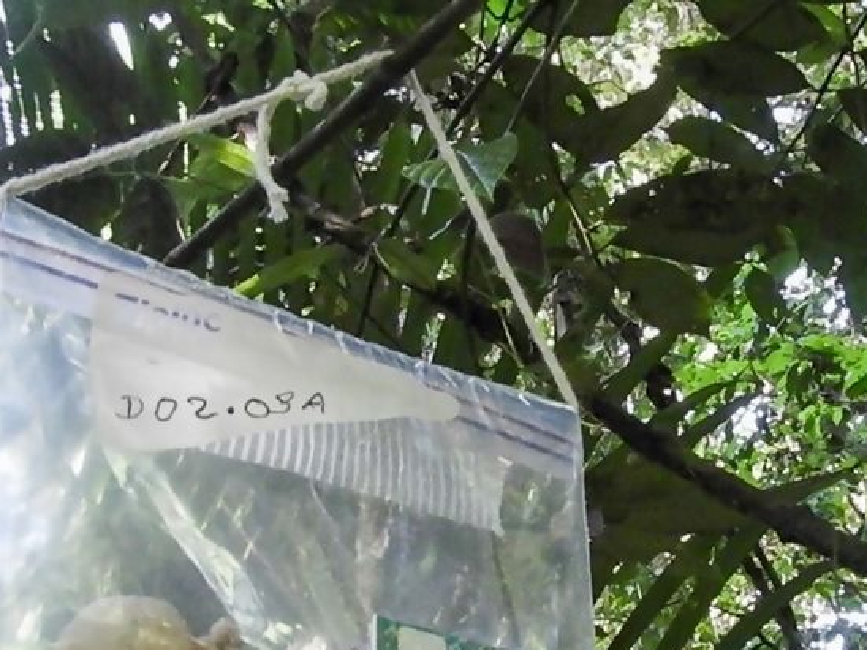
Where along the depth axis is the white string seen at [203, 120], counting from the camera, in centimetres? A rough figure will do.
Around 53 cm.

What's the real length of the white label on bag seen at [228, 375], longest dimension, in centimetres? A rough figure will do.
Around 10 cm.

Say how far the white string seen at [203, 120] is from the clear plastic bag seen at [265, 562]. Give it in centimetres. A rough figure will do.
Around 13 cm.

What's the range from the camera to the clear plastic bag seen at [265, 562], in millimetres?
Around 506 mm.

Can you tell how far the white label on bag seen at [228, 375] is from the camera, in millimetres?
Around 512 mm.

